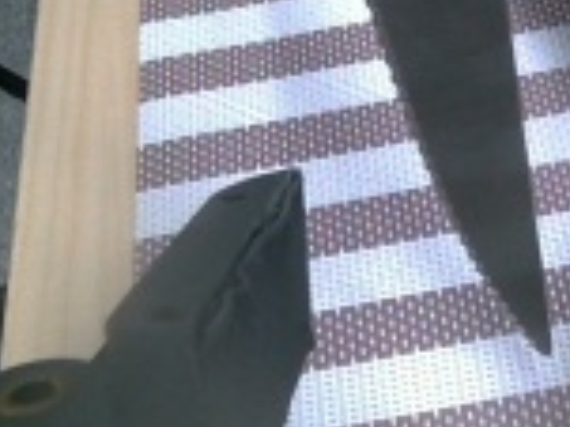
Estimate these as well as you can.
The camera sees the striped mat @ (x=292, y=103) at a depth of 186 mm.
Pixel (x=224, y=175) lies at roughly 183 mm from the camera.
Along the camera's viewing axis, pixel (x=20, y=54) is 1139 mm out.
